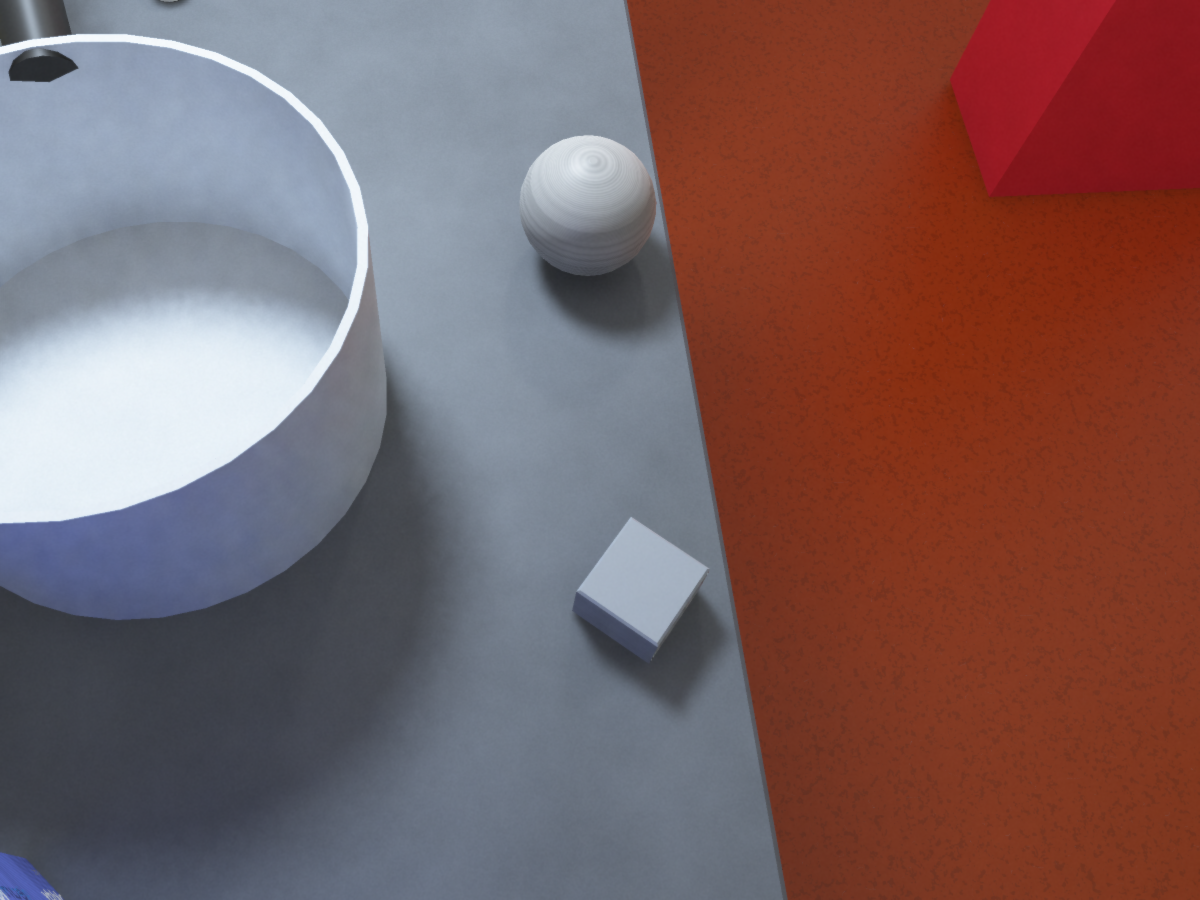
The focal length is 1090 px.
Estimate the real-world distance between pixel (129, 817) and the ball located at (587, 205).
About 26 cm
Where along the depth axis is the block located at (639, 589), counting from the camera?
About 36 cm
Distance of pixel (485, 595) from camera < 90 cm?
Yes
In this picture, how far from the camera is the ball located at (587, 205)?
About 40 cm
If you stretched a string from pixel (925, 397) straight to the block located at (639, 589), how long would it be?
About 113 cm
